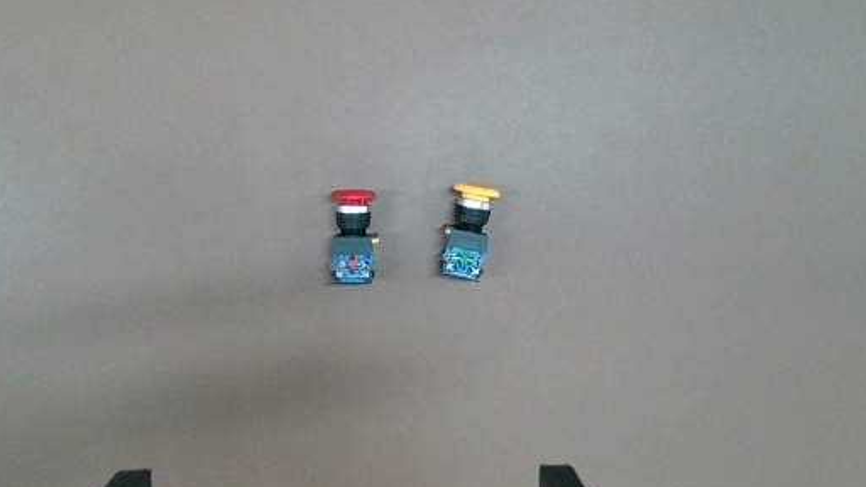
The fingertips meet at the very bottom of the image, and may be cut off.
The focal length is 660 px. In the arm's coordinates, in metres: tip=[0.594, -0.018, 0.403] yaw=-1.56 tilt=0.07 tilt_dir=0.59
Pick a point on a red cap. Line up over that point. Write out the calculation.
Red cap: pixel (357, 196)
Going straight down, the gripper lands at: (391, 282)
Offset right in the image ~ -0.026 m
Offset up in the image ~ 0.075 m
Image right, in the arm's axes = (cos(yaw), sin(yaw)) = (cos(-1.56), sin(-1.56)) = (0.011, -1.000)
Image up, in the arm's axes = (-sin(yaw), cos(yaw)) = (1.000, 0.011)
Move = offset right * image right + offset up * image up = -0.026 * (0.011, -1.000) + 0.075 * (1.000, 0.011) = (0.075, 0.027) m
New position = tip + move = (0.594, -0.018) + (0.075, 0.027) = (0.669, 0.009) m
Distance to move = sqrt(0.075**2 + 0.027**2) = 0.080 m
Lined up to begin with (within 0.02 m)? 0.080 >= 0.02, so no
